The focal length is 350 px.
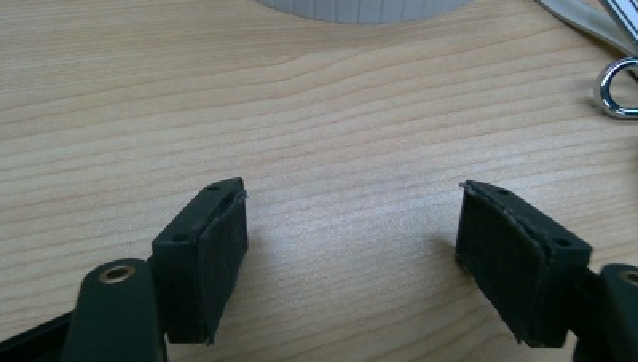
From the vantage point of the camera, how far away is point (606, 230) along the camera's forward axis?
10.9 cm

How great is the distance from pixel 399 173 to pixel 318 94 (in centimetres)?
4.6

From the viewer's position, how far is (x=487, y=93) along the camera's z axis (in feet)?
0.454

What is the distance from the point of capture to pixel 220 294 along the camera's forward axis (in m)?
0.073

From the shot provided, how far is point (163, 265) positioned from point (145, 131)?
0.266 feet

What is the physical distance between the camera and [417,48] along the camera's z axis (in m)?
0.152

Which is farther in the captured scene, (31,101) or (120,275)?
(31,101)

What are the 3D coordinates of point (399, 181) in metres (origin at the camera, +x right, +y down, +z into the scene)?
(0.027, 0.000, 0.118)

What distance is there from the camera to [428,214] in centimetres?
11.1

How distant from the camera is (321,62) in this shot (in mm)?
147

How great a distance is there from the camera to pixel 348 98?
0.137 meters

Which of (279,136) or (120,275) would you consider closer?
(120,275)

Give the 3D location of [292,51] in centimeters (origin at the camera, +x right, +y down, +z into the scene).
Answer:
(-1.1, -5.6, 15.0)

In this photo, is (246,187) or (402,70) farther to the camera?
(402,70)

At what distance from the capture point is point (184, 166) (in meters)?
0.120

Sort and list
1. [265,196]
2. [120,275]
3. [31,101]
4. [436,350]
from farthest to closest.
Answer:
[31,101], [265,196], [436,350], [120,275]

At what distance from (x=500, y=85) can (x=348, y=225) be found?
0.294 ft

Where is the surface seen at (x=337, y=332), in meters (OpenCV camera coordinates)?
(0.005, 0.041, 0.093)

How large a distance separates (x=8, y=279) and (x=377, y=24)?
0.166 metres

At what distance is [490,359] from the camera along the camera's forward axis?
0.090 meters

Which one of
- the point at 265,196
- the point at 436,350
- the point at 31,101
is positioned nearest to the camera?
the point at 436,350

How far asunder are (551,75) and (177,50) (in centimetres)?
15.9

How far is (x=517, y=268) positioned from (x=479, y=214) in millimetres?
16
